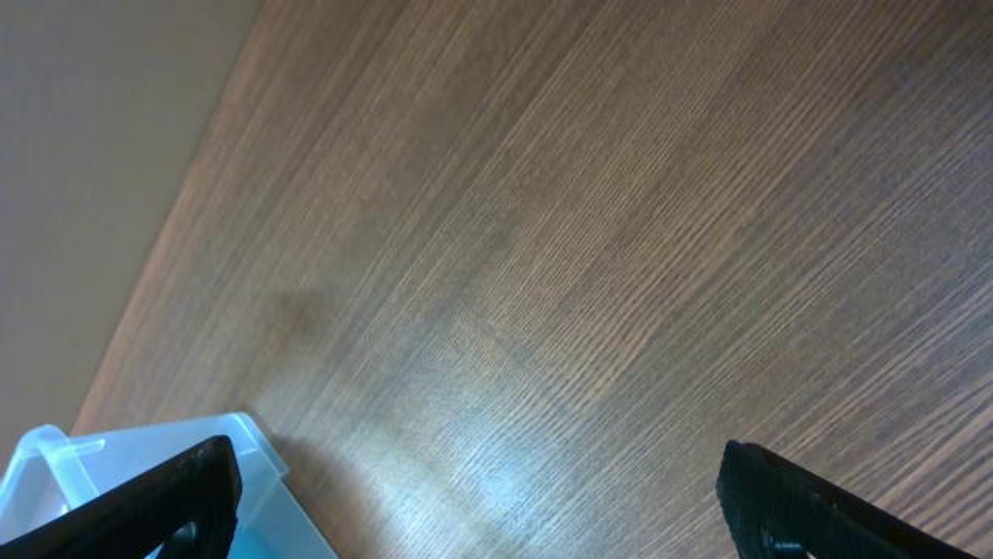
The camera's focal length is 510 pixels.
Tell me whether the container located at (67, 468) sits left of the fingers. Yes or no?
Yes
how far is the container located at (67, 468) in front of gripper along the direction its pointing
Roughly 14.0 centimetres
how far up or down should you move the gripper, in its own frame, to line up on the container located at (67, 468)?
14.6 centimetres down
